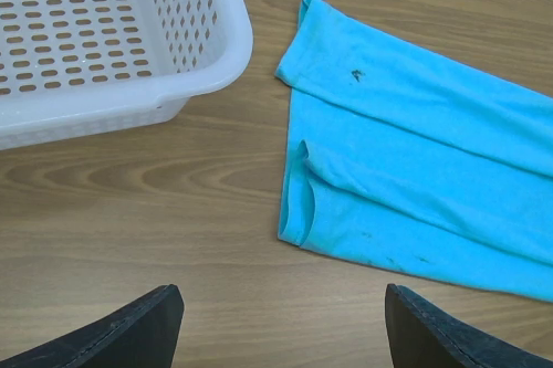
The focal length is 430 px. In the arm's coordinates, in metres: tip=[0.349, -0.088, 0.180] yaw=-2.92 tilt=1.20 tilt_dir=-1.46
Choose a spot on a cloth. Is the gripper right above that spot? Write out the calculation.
Cloth: pixel (432, 168)
Where the gripper would land: (226, 335)
Error right in the image ≈ 0.174 m
Error up in the image ≈ 0.148 m
Image right, in the arm's axes = (cos(yaw), sin(yaw)) = (cos(-2.92), sin(-2.92)) = (-0.976, -0.220)
Image up, in the arm's axes = (-sin(yaw), cos(yaw)) = (0.220, -0.976)
Move = error right · image right + error up · image up = 0.174 · (-0.976, -0.220) + 0.148 · (0.220, -0.976) = (-0.137, -0.183) m
Goal = tip + move = (0.349, -0.088) + (-0.137, -0.183) = (0.212, -0.271) m
Distance to move = √((-0.137)² + (-0.183)²) = 0.229 m
Lined up (within 0.02 m)? 0.229 ≥ 0.02, so no
